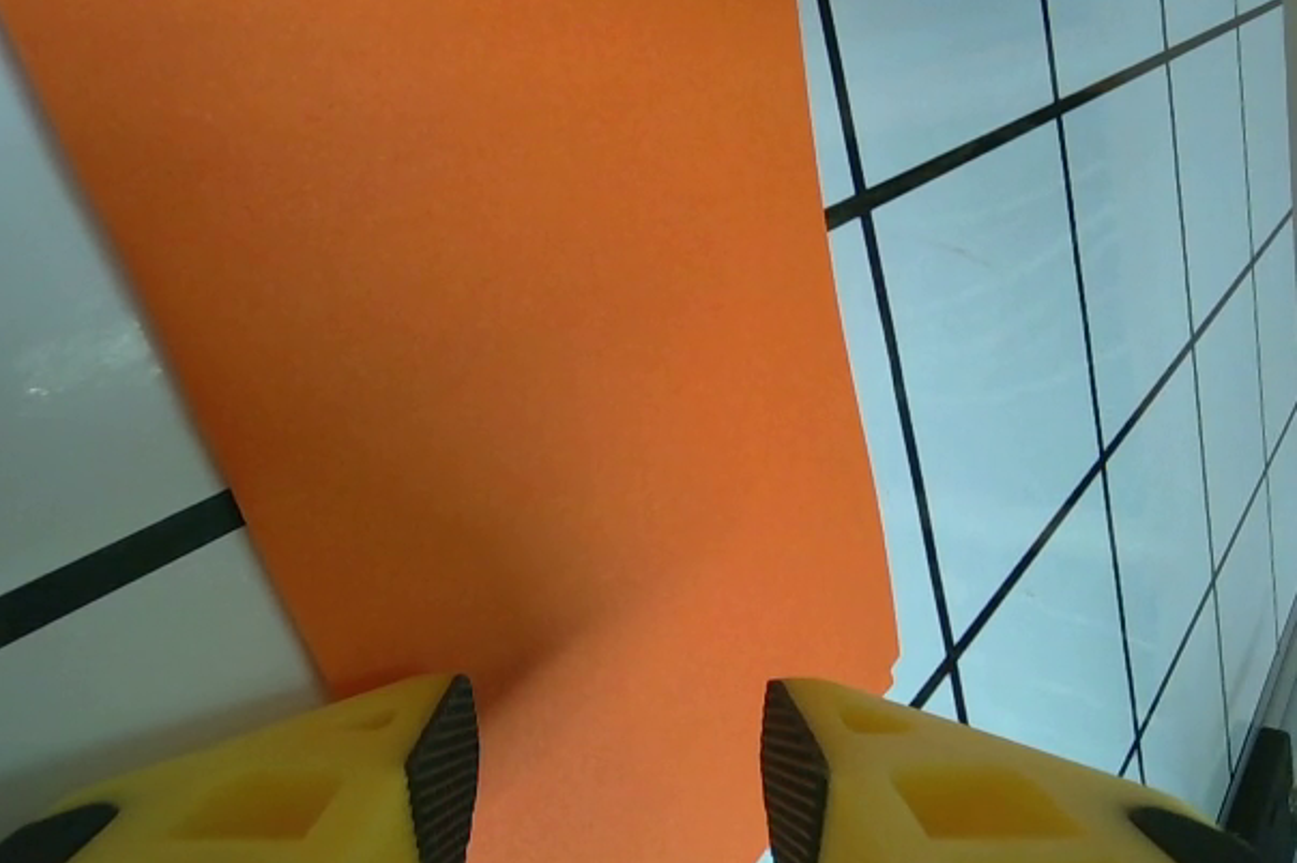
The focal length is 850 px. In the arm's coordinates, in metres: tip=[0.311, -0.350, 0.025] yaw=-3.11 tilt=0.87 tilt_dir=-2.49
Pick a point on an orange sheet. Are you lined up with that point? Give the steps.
Orange sheet: pixel (445, 166)
Spot straight below the gripper: (525, 680)
Gap right in the image: about -0.013 m
Gap up in the image: about 0.061 m
Image right, in the arm's axes = (cos(yaw), sin(yaw)) = (cos(-3.11), sin(-3.11)) = (-1.000, -0.032)
Image up, in the arm's axes = (-sin(yaw), cos(yaw)) = (0.032, -1.000)
Move = gap right * image right + gap up * image up = -0.013 * (-1.000, -0.032) + 0.061 * (0.032, -1.000) = (0.015, -0.061) m
Target = tip + move = (0.311, -0.350) + (0.015, -0.061) = (0.326, -0.411) m
Distance to move = sqrt(0.015^2 + (-0.061)^2) = 0.063 m
Lined up (within 0.02 m)? 0.063 >= 0.02, so no
